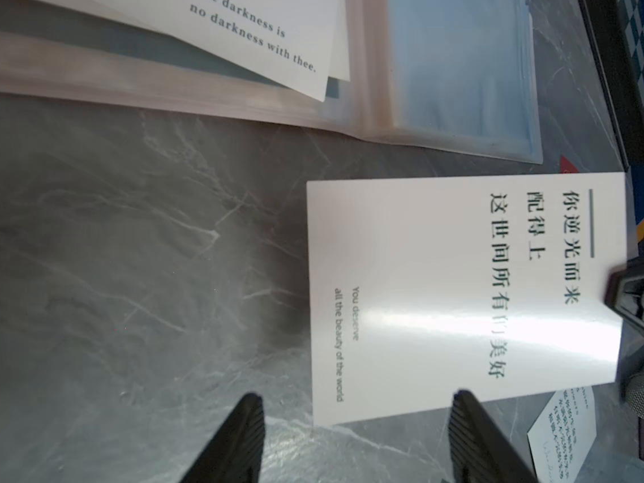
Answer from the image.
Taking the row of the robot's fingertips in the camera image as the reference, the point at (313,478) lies below it.
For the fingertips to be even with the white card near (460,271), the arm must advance 6 cm.
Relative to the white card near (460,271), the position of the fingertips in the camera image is lower.
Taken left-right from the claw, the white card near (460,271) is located 4 cm to the right.
